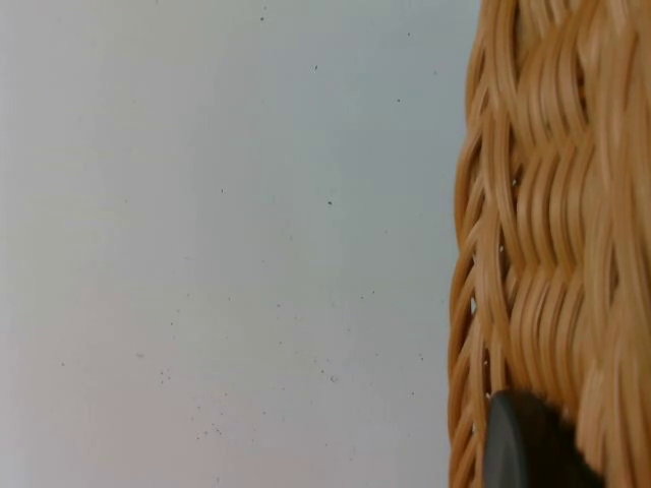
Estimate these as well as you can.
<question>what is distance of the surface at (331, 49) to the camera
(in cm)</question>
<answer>30.5cm</answer>
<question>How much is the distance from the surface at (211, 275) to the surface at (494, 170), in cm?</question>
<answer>18.9cm</answer>
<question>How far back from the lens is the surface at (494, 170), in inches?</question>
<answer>4.1in</answer>
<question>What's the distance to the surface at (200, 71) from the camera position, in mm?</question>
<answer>283mm</answer>
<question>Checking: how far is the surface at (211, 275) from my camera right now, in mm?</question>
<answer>274mm</answer>
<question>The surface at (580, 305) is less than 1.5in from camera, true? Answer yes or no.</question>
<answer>no</answer>
